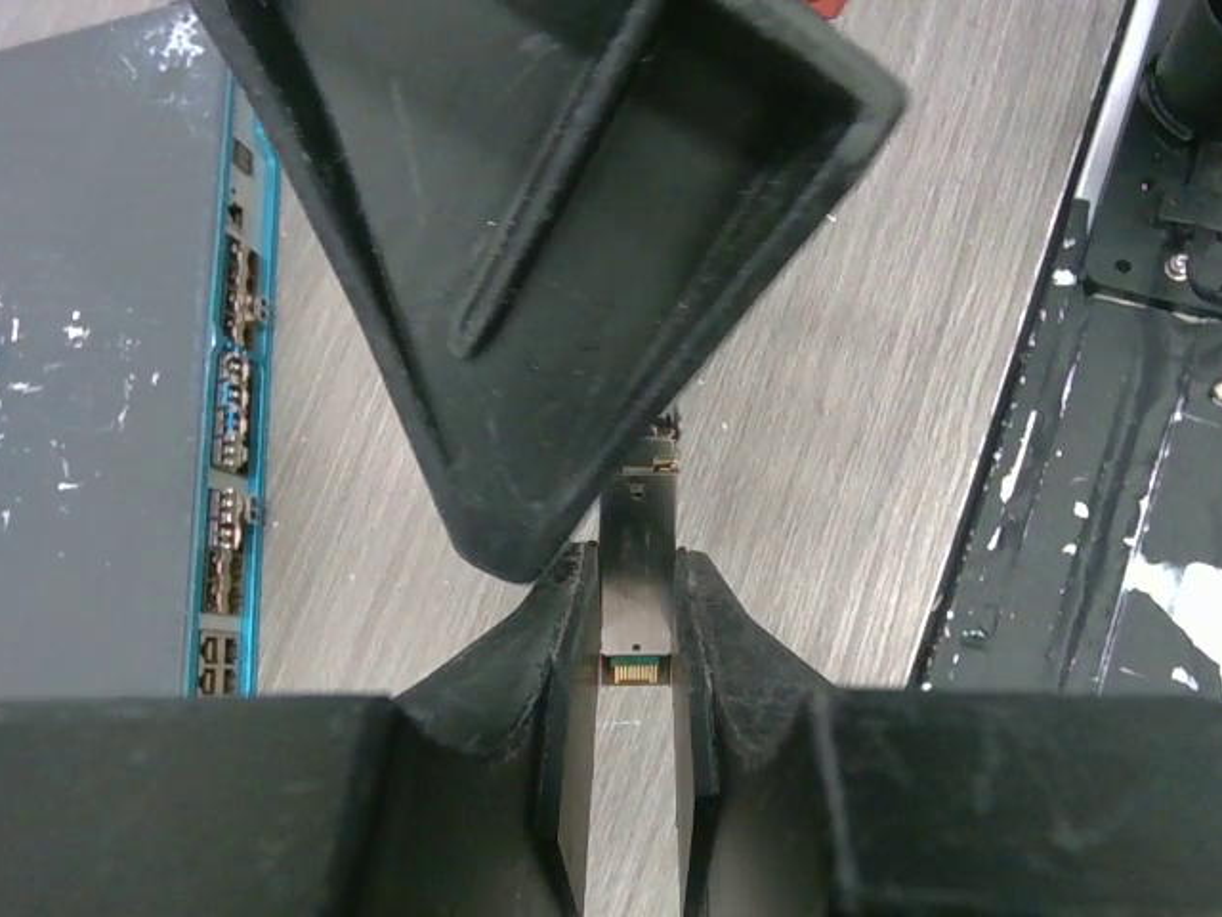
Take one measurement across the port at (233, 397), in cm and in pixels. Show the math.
True span ≈ 6.1 cm
Edges: (230, 470), (236, 350)
Span in the image = √((236 − 230)² + (470 − 350)²) = 120 px
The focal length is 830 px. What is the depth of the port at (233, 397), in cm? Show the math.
Distance from the camera = focal length × true span / span in the image = 830 × 6.1 / 120 = 42.2 cm
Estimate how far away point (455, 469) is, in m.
0.10
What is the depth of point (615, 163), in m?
0.09
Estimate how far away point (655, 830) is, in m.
0.33
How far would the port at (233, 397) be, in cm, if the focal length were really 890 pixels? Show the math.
Distance from the camera = focal length × true span / span in the image = 890 × 6.1 / 120 = 45.2 cm
